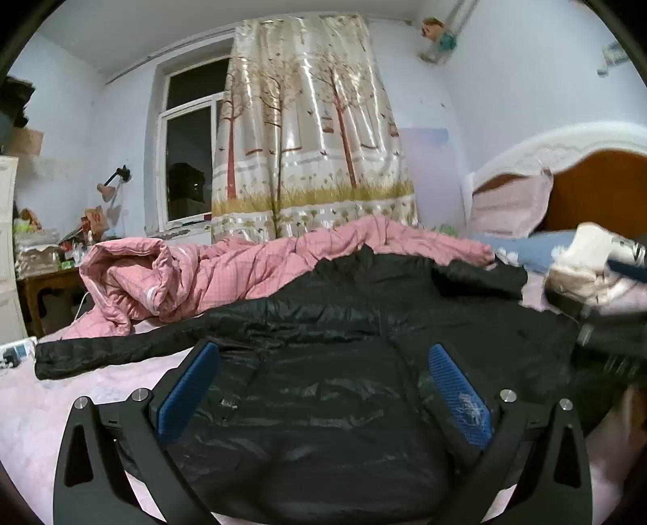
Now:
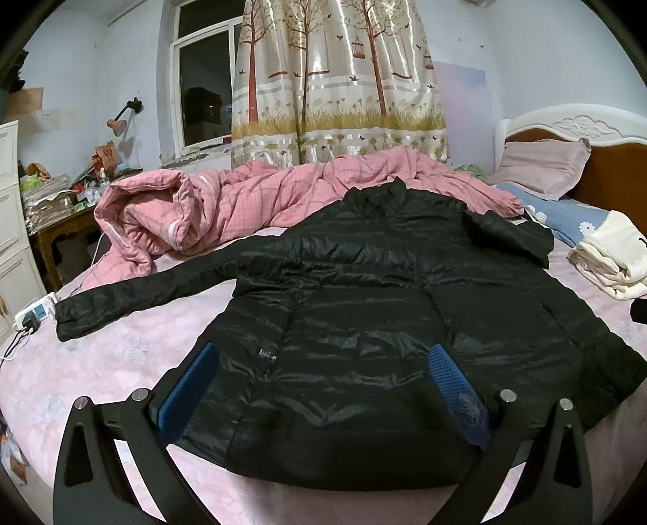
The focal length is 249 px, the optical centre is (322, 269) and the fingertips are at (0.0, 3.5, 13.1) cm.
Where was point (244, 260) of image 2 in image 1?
[211, 320]
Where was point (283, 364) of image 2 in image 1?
[242, 411]
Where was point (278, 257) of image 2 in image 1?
[244, 318]
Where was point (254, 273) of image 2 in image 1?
[221, 333]
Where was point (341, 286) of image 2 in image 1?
[305, 344]
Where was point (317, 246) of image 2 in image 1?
[281, 307]
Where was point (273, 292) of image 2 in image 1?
[240, 352]
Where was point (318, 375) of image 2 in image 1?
[275, 420]
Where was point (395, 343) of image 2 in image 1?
[356, 388]
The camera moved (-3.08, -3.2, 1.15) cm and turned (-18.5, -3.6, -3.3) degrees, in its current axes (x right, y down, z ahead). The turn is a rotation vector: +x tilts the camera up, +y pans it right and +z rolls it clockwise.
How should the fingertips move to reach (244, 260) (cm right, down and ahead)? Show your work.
In image 1: (211, 320)
Lens distortion: too large to triangulate
Depth by eye ≈ 34.7 cm
Right of the camera ≈ -11.3 cm
Down from the camera ≈ -1.3 cm
From the fingertips = (right, down, depth) − fingertips = (-11.3, -1.3, 34.7) − (0.0, 3.5, 13.1) = (-11.3, -4.8, 21.6) cm
Between the fingers? no
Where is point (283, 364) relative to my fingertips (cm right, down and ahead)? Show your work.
In image 1: (242, 411)
Lens distortion: too large to triangulate
Depth by eye ≈ 23.0 cm
Right of the camera ≈ -3.8 cm
Down from the camera ≈ 9.3 cm
From the fingertips = (right, down, depth) − fingertips = (-3.8, 9.3, 23.0) − (0.0, 3.5, 13.1) = (-3.8, 5.8, 9.9) cm
Between the fingers? no
